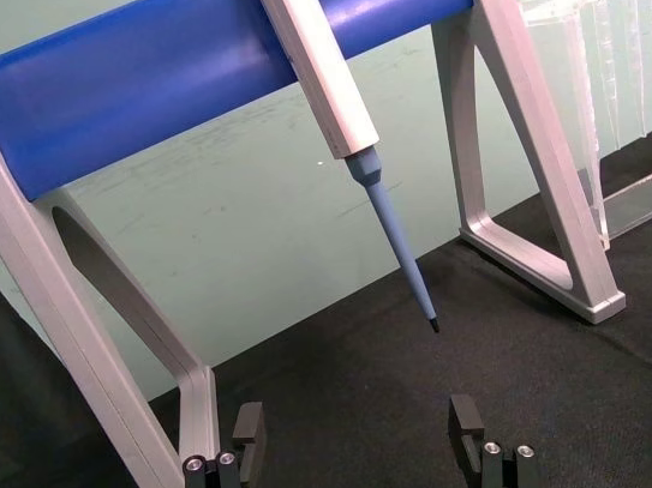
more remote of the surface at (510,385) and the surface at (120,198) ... The surface at (120,198).
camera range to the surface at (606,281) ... 11.5 inches.
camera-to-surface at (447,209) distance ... 31.0 inches.
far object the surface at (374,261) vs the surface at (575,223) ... The surface at (374,261).
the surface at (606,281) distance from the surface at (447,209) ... 19.7 inches.
